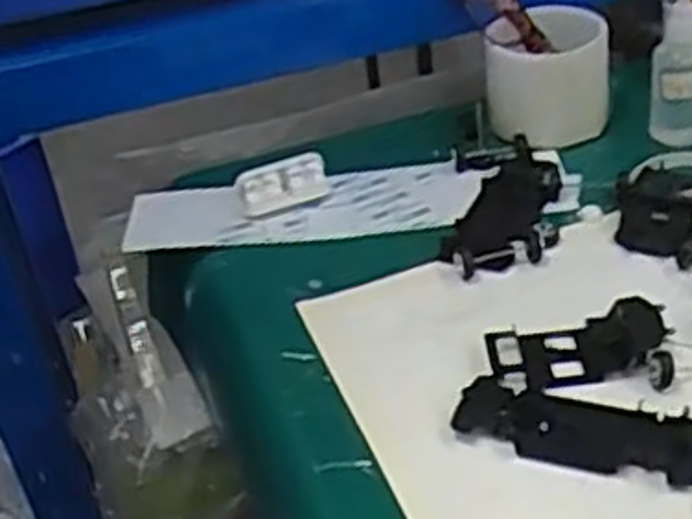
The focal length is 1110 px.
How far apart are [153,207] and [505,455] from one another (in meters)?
0.347

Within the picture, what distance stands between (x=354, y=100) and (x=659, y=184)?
0.529m

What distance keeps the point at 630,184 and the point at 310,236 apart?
0.215 metres

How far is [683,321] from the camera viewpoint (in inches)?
23.45

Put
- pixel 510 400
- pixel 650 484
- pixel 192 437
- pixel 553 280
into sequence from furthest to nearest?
pixel 192 437 → pixel 553 280 → pixel 510 400 → pixel 650 484

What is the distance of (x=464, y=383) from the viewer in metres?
0.573

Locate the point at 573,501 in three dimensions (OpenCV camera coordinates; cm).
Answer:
(10.7, 11.4, 50.6)

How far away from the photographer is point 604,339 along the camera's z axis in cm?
59.3

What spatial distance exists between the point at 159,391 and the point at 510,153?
380mm

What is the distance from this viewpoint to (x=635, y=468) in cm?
51.4

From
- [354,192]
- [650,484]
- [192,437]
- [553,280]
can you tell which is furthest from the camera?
[192,437]

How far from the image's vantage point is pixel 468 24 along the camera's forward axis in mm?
822

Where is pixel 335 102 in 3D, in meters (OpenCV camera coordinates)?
(-0.009, -0.162, 1.162)

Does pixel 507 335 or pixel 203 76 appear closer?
pixel 507 335

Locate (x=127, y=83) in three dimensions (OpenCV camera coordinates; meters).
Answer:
(-0.144, -0.116, 0.766)

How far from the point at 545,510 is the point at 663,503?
0.055 meters

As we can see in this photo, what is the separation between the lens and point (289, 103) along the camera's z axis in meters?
1.119

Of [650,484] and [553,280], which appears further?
[553,280]

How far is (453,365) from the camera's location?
22.98 inches

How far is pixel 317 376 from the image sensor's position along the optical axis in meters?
0.615

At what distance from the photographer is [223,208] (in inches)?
30.61

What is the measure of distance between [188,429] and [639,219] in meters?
0.449

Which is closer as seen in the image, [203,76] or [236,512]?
[203,76]
